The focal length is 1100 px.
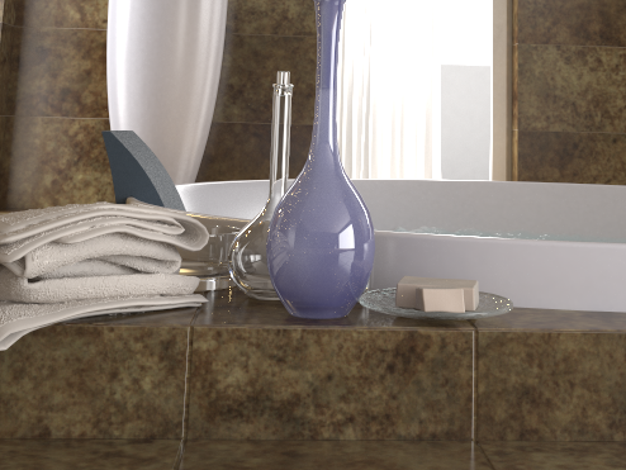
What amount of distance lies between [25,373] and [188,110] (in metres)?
2.85

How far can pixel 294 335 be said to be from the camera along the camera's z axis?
1370mm

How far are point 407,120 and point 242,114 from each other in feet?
2.20

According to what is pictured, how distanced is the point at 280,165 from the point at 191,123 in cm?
266

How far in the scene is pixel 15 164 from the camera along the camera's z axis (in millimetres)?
4521

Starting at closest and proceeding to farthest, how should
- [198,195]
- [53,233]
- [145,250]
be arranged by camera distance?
[53,233]
[145,250]
[198,195]

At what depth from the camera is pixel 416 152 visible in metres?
4.52

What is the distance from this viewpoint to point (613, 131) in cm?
458

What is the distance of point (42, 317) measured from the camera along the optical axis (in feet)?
4.34

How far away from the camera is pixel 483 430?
139 centimetres

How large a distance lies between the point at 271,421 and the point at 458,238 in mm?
359

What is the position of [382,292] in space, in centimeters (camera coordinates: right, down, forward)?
(9, 7, 151)

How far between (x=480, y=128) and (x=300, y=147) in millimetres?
2846

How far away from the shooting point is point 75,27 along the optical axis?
14.7ft

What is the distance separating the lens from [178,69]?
4.09 meters

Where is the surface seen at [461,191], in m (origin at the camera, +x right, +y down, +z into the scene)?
(0.42, -0.12, 3.21)

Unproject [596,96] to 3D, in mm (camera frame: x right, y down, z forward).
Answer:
(1179, -548, 4560)

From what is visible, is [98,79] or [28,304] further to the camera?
[98,79]

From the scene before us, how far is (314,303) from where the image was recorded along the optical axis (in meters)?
1.40

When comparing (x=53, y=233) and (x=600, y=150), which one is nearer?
(x=53, y=233)

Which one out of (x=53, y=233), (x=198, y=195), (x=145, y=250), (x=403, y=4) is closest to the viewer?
(x=53, y=233)

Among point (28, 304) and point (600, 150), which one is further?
point (600, 150)

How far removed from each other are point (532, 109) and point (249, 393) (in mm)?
3398
